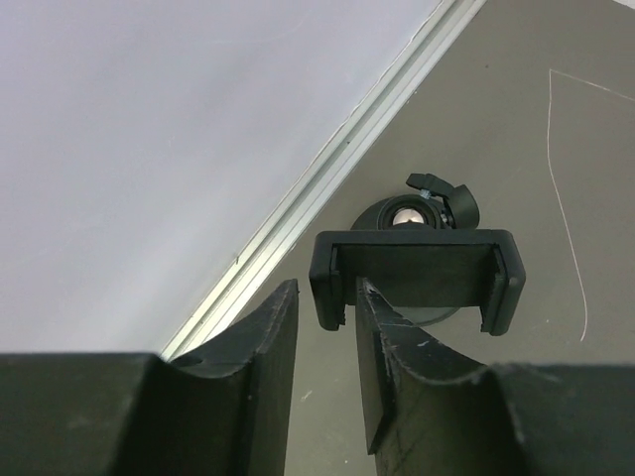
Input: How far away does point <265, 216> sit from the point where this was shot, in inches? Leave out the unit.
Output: 14.9
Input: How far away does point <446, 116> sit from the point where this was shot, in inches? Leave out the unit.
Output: 14.1
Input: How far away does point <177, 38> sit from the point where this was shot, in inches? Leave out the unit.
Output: 7.6
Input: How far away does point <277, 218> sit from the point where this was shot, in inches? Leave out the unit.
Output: 14.8
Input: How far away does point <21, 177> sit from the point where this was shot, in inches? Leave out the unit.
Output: 6.9
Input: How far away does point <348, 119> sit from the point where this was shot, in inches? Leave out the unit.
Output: 15.0
